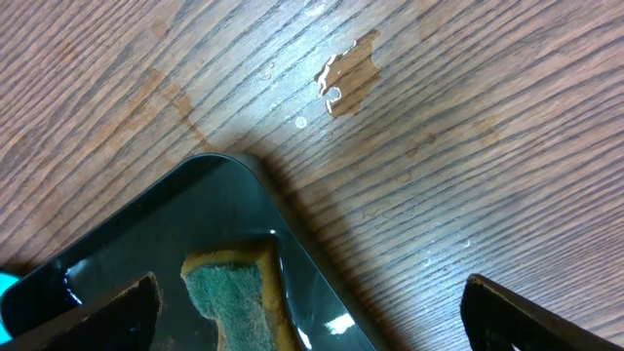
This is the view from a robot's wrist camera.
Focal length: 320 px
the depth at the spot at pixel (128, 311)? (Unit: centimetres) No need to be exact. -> 8 centimeters
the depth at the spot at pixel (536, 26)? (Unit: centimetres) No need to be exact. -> 15 centimeters
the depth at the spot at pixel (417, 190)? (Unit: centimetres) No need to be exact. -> 18 centimeters
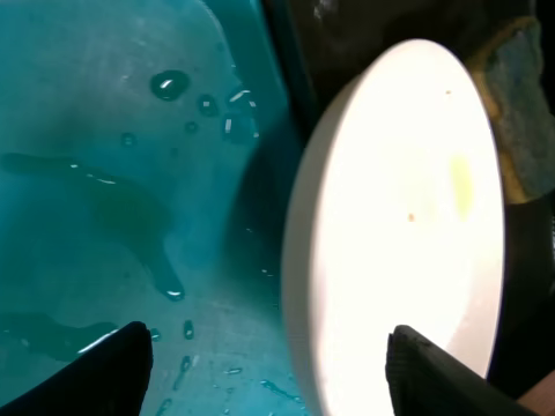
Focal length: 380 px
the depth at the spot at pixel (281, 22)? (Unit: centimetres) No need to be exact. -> 16 centimeters
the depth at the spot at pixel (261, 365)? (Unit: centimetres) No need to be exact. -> 20 centimeters
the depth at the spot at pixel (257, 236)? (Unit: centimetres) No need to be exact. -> 18 centimeters
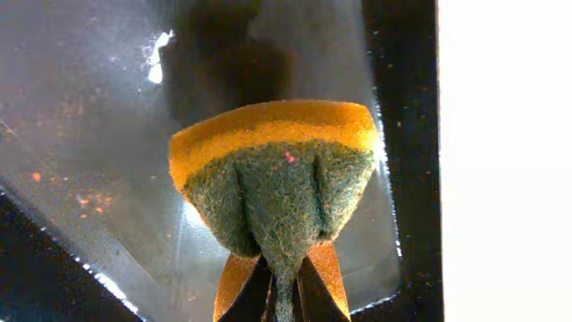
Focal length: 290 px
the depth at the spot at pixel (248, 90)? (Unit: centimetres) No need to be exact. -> 13 centimeters
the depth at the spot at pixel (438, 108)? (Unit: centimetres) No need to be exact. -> 10 centimeters
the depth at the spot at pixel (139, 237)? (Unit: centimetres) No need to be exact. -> 15 centimeters
